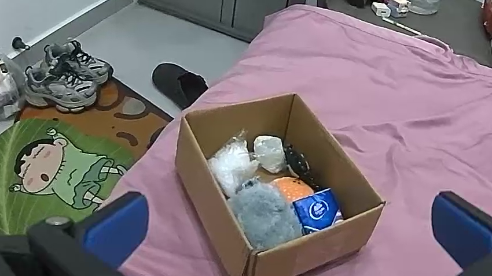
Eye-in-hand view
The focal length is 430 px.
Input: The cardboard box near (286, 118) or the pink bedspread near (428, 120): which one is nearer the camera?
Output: The cardboard box, by the look of it.
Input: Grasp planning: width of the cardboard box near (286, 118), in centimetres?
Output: It's about 18.3cm across.
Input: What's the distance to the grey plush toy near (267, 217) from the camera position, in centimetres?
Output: Its depth is about 41.3cm.
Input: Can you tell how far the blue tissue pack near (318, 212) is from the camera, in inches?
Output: Maybe 19.0in.
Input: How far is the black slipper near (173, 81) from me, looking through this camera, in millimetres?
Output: Looks like 1345mm.
